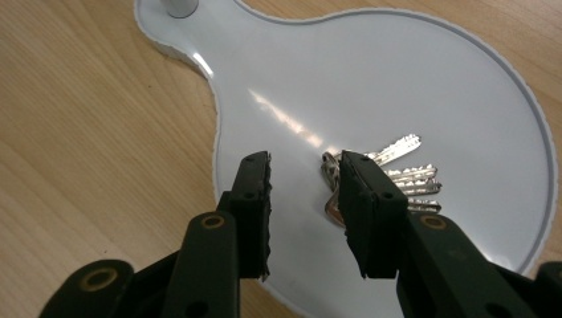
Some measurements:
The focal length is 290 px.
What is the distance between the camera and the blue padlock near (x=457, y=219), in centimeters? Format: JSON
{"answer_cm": null}
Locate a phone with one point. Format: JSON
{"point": null}
